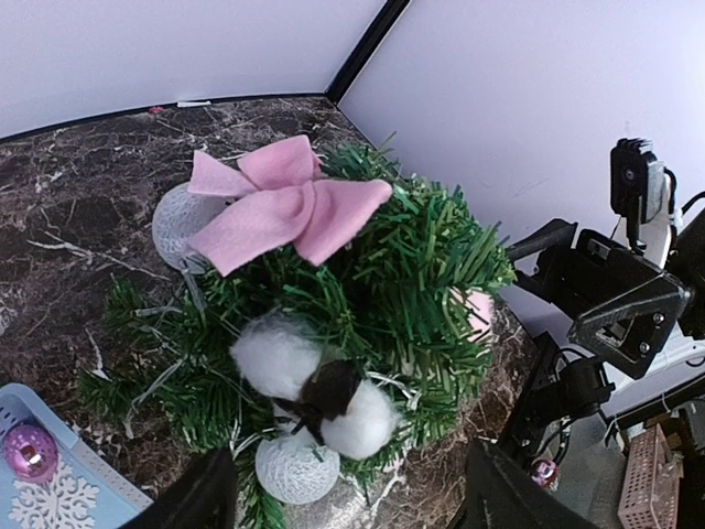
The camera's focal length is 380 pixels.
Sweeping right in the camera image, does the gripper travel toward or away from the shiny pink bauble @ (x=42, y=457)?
Away from.

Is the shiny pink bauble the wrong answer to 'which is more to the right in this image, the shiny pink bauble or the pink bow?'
Yes.

